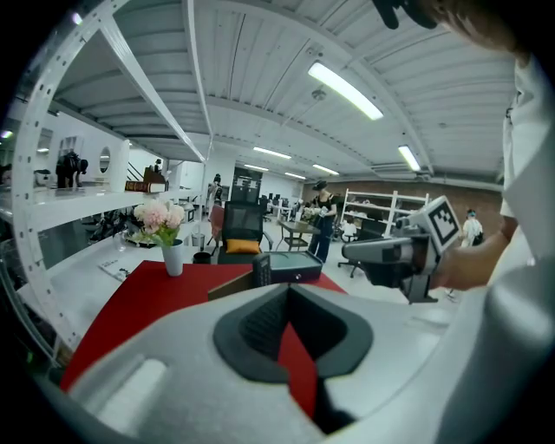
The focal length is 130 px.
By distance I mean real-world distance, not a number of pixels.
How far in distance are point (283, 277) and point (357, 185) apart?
5454mm

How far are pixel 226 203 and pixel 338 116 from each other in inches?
100.15

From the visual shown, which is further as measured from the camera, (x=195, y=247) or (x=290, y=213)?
(x=290, y=213)

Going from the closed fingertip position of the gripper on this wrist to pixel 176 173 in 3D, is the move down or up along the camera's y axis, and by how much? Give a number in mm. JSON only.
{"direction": "up", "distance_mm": 736}

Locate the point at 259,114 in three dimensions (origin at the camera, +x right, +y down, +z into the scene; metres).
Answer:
(-0.471, -2.102, 2.167)

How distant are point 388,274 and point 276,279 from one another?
1.188 ft

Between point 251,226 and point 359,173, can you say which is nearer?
point 251,226

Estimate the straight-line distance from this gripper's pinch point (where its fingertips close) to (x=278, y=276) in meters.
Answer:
0.374

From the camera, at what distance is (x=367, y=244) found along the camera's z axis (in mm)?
166

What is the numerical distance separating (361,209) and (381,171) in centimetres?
155.0

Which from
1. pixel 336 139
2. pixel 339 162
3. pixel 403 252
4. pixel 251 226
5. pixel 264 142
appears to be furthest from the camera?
pixel 339 162

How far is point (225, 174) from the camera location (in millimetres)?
4484

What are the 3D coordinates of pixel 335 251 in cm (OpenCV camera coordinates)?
(130.8, 79.6, 314.2)

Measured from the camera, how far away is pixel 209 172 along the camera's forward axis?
14.083 ft

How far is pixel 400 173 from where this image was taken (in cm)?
309.8

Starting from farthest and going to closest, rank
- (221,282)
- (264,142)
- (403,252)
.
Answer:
(264,142)
(221,282)
(403,252)

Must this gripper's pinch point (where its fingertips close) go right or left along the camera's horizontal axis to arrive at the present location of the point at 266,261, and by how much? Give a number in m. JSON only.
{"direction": "left", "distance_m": 0.043}

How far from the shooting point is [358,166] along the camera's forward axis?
13.502ft

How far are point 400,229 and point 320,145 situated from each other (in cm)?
396.5

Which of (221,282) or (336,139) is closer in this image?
(221,282)

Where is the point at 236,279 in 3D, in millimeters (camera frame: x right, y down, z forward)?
(-85, 107, 218)

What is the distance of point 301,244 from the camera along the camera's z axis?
2.372 meters

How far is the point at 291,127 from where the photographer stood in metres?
2.464

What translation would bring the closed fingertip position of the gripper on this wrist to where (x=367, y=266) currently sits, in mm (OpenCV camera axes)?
(134, 25, 83)

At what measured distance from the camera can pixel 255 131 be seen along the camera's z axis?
3166 millimetres

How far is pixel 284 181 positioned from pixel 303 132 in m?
2.246

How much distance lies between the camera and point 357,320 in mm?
49
